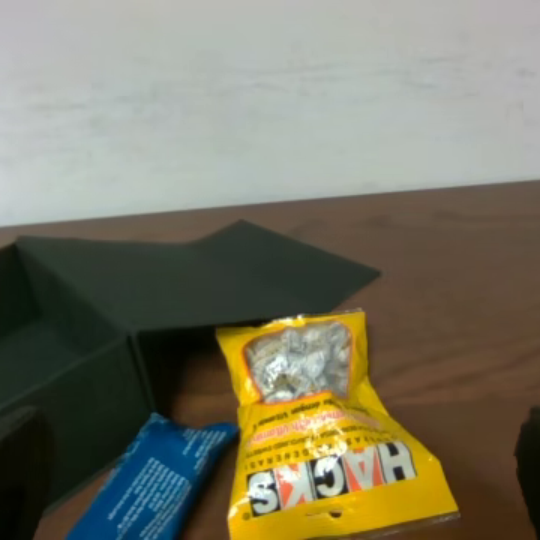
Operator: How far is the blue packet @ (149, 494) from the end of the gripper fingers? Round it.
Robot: About 17cm
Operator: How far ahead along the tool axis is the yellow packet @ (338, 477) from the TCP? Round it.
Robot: About 11cm
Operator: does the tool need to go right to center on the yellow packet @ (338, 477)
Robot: Yes
